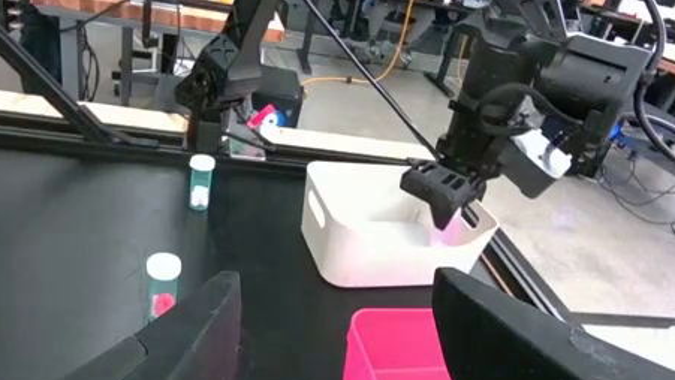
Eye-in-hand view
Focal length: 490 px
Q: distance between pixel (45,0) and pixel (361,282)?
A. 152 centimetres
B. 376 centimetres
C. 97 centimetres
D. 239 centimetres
A
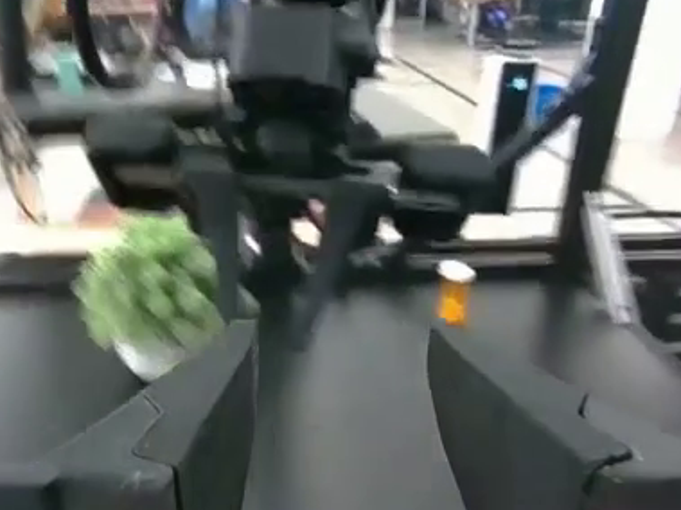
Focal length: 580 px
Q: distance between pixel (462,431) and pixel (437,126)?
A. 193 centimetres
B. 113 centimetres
B
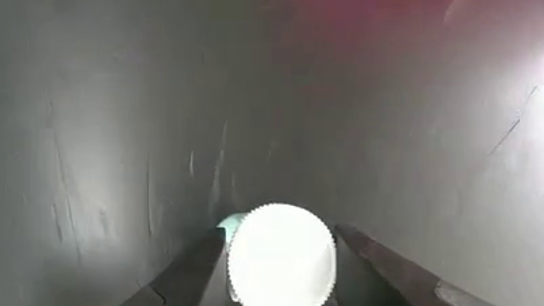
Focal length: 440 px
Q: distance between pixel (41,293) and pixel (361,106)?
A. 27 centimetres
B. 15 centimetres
B
